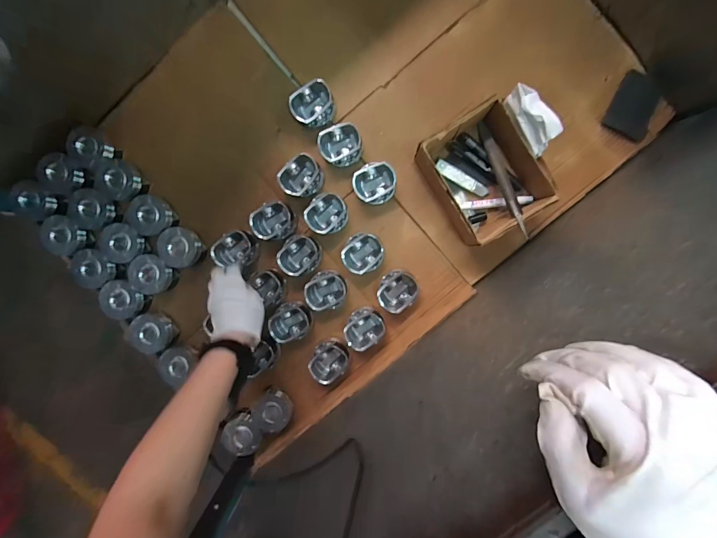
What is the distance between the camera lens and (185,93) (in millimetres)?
690

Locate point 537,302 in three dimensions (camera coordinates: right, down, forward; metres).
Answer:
(0.226, 0.042, 0.439)

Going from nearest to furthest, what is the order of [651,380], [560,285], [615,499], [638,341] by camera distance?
[615,499]
[651,380]
[638,341]
[560,285]

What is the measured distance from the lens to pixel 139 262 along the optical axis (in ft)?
2.160

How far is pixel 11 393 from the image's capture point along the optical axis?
93.7 cm

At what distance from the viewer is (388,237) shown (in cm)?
67.1

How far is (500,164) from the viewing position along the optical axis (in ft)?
1.926

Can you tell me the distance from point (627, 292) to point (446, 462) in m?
0.237

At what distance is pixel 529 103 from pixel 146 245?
0.709m

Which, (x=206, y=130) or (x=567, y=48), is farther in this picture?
(x=206, y=130)

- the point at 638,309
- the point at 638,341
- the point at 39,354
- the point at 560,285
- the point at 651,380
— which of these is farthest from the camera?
the point at 39,354

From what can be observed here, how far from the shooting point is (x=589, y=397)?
0.203m

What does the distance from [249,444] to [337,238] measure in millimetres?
439

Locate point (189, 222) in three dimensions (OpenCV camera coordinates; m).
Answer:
(-0.372, -0.104, 0.766)

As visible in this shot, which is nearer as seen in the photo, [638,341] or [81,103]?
[638,341]

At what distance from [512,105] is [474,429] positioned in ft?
1.514

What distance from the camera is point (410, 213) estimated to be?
66.0cm

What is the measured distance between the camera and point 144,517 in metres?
0.293

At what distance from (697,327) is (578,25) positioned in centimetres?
57.8

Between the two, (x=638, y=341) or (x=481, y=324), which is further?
(x=481, y=324)

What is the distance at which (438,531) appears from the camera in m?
0.271

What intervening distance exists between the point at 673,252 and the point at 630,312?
83 mm

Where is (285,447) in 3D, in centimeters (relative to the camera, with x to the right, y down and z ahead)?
(-13.9, 34.2, 66.6)
